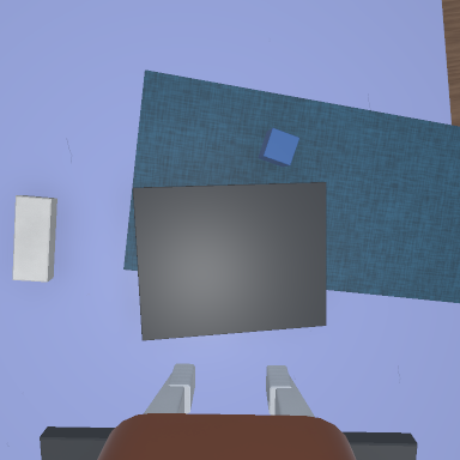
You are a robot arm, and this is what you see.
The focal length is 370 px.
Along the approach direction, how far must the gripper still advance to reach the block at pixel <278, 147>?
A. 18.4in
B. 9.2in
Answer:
B. 9.2in
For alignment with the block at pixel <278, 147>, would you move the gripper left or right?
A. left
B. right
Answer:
B. right
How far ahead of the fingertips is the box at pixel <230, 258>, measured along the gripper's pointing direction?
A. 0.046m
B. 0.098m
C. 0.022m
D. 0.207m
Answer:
D. 0.207m
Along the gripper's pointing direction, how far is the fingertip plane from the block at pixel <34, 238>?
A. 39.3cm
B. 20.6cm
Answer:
B. 20.6cm
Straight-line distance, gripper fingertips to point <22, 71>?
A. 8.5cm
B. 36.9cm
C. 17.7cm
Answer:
B. 36.9cm
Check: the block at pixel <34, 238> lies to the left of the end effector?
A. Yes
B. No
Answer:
A. Yes
